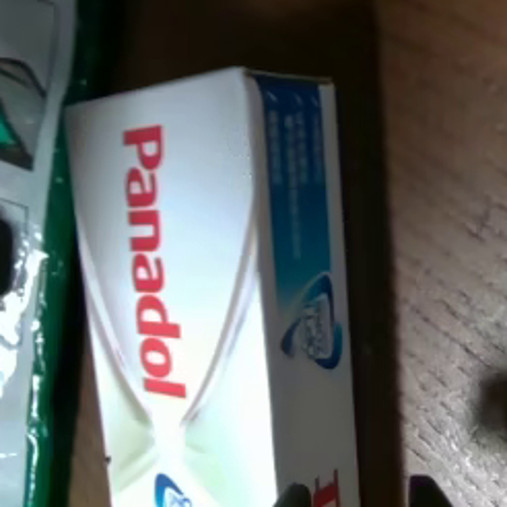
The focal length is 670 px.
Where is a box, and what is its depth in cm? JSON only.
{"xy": [207, 172], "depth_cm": 10.2}
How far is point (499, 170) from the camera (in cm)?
10.1
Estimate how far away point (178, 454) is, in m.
0.12
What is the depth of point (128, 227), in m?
0.11
